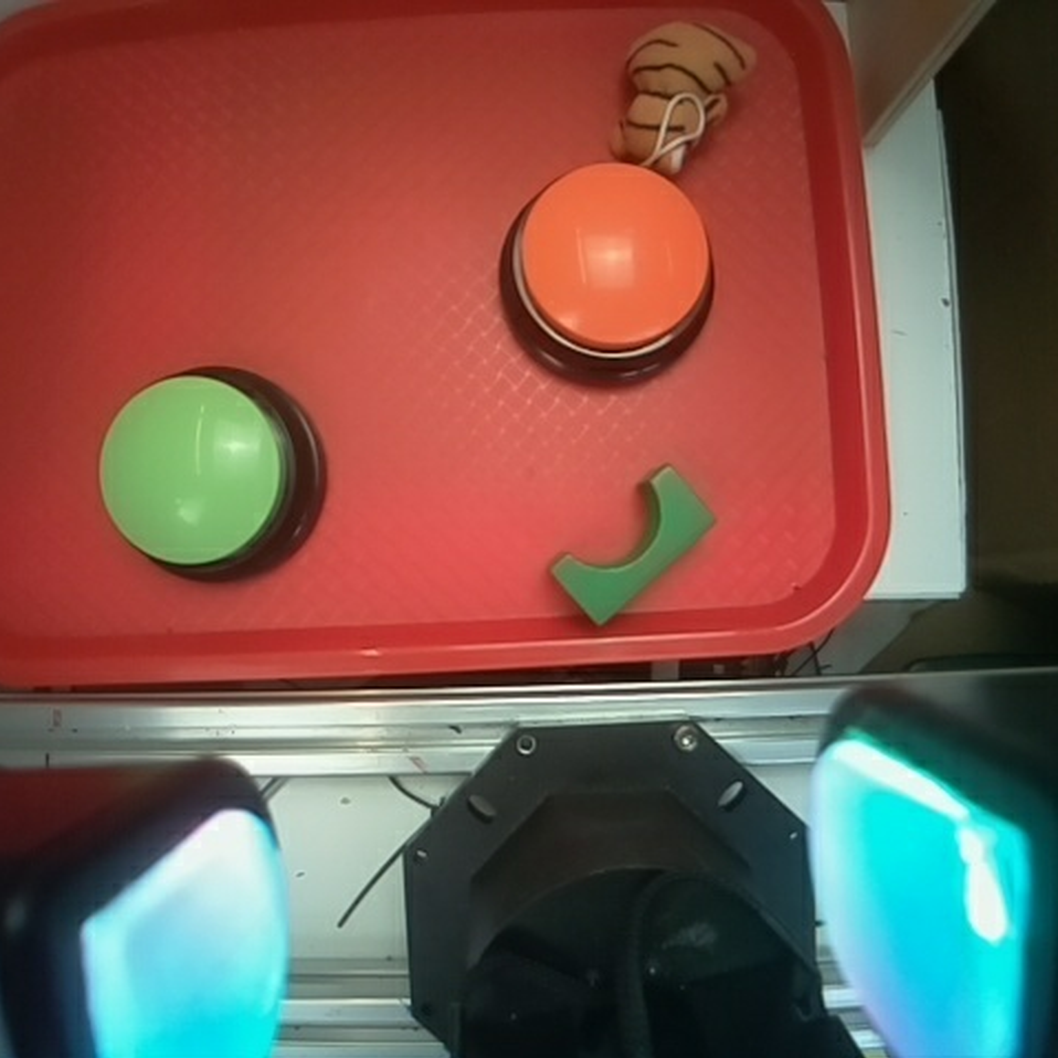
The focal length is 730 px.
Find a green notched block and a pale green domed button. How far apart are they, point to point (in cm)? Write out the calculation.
Green notched block: at (648, 568), depth ≈ 28.3 cm
Pale green domed button: at (199, 469), depth ≈ 26.9 cm
Offset in the image plane ≈ 17.3 cm
Depth offset = 28.3 - 26.9 = 1.4 cm
Distance = sqrt(offset in the image plane^2 + depth offset^2) = sqrt(17.3^2 + 1.4^2) = 17.4 cm
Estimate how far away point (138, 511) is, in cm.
26.8
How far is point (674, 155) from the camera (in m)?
0.28
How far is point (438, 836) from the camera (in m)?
0.26
